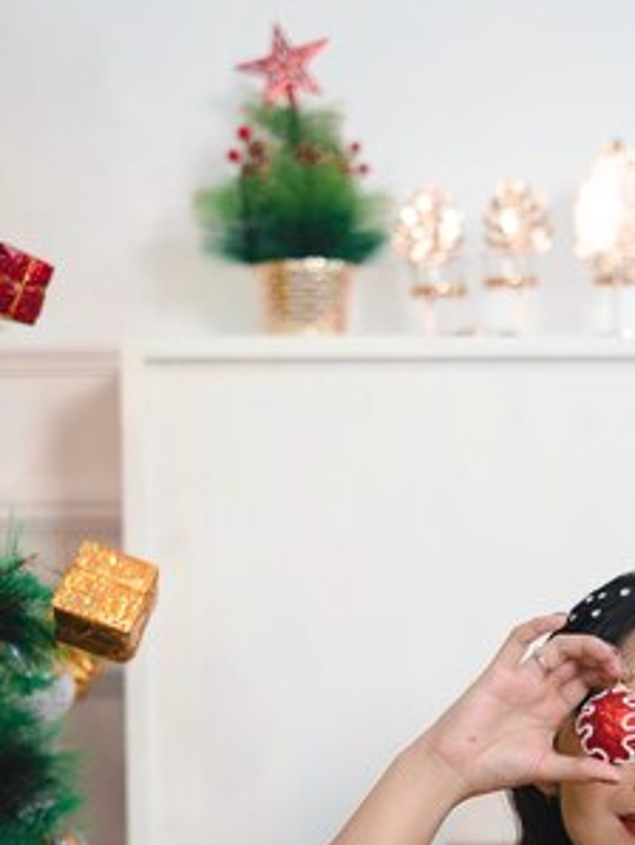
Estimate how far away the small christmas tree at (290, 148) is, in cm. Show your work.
Edges: (275, 28), (275, 264)
True size ≈ 31.1 cm
Apparent size = 264 - 28 = 236 px
Focal length ≈ 2180 px
Distance from the camera = focal length · true size / apparent size = 2180 · 31.1 / 236 = 287.3 cm
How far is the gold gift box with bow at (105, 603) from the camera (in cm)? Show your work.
Edges: (123, 551), (83, 653)
True size ≈ 9.3 cm
Apparent size = √((123 - 83)² + (653 - 551)²) = 110 px
Distance from the camera = focal length · true size / apparent size = 2180 · 9.3 / 110 = 184.3 cm
